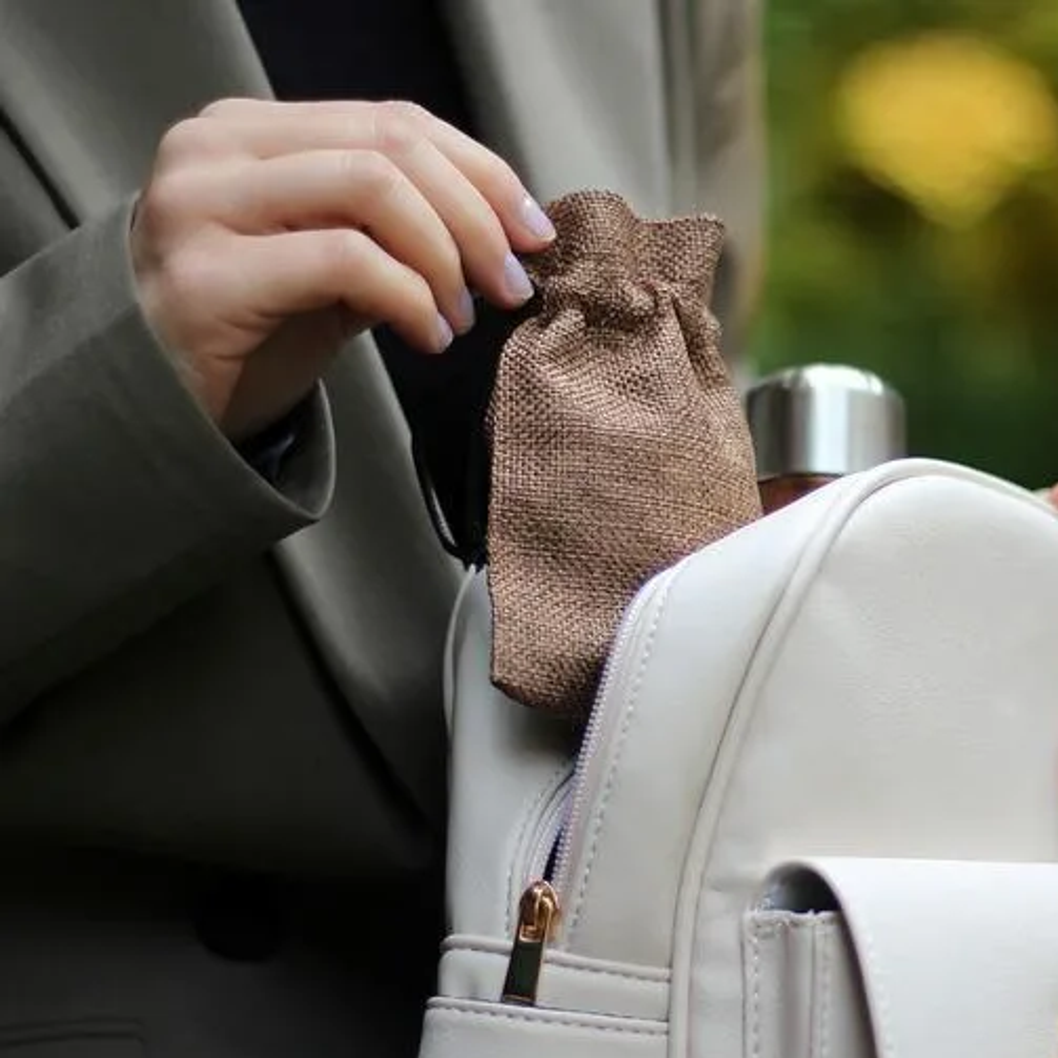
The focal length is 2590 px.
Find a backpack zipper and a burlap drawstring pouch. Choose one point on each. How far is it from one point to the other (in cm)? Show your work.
Backpack zipper: at (575, 806), depth ≈ 60.9 cm
Burlap drawstring pouch: at (604, 442), depth ≈ 64.0 cm
Difference across the image ≈ 8.8 cm
Depth difference = 64.0 − 60.9 = 3.1 cm
Straight-line distance = √(difference across the image² + depth difference²) = √(8.8² + 3.1²) = 9.3 cm
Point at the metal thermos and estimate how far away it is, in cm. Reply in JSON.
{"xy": [821, 428], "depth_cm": 72.4}
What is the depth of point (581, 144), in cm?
83.2
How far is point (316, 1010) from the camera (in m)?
0.717
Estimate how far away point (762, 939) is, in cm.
59.6
